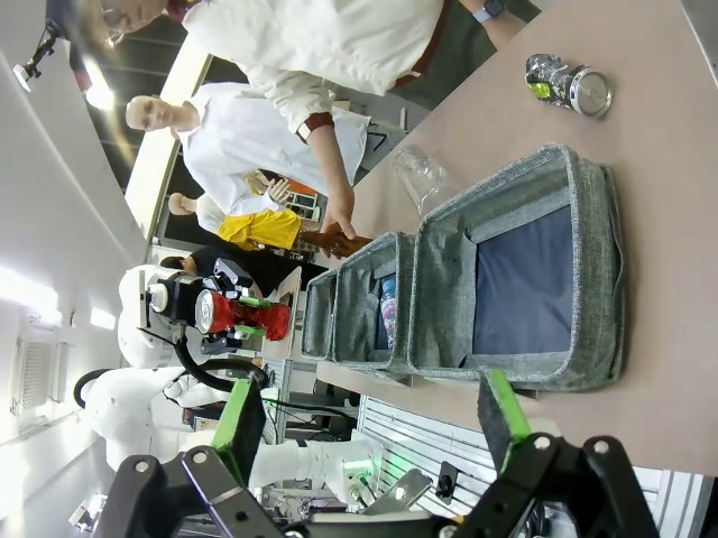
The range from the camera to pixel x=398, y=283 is 24.1 in.
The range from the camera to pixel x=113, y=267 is 159.4 in.
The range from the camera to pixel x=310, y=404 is 94.6 in.
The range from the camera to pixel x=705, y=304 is 9.6 in.
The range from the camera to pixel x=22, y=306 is 82.6 in.
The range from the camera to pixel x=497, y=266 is 20.5 in.
